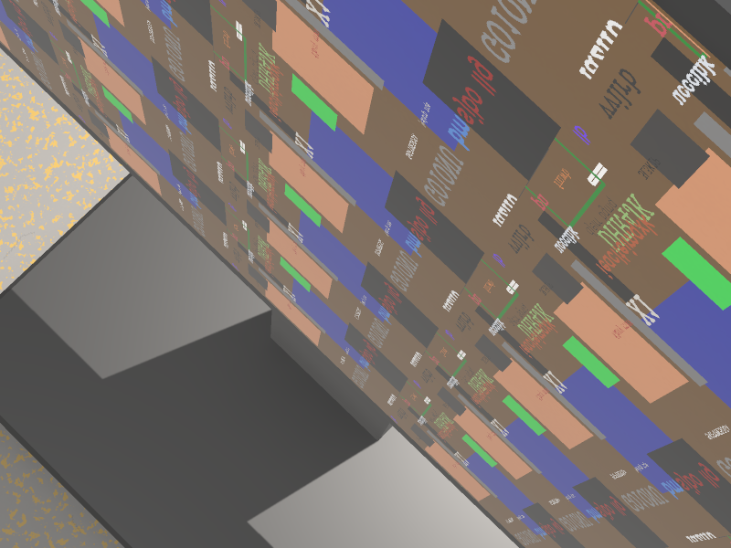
Tell me whether the surface at <314, 389> is closer to the camera than the surface at <637, 440>.
A) Yes
B) No
=> B
camera distance: the surface at <248, 85> less than the surface at <282, 443>?
A) No
B) Yes
=> B
Is the surface at <244, 52> in front of the surface at <238, 476>, as seen from the camera?
A) Yes
B) No
=> A
So how far away from us is the surface at <608, 446> in this picture?
A) 120 millimeters
B) 277 millimeters
C) 420 millimeters
D) 182 millimeters
=> B
